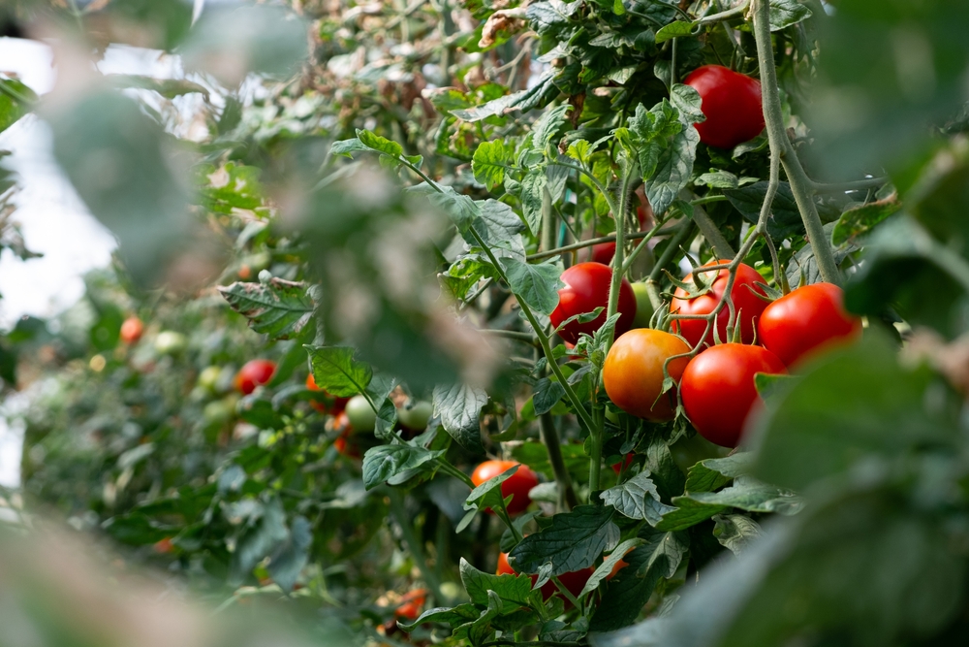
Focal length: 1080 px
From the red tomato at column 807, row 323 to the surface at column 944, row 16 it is thirty-three centimetres.
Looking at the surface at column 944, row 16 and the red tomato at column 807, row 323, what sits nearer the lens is the surface at column 944, row 16.
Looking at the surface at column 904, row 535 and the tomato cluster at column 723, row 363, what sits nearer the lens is the surface at column 904, row 535.
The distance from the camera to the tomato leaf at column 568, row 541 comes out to eighty-three centimetres.
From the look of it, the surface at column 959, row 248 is forty-seven centimetres from the camera.
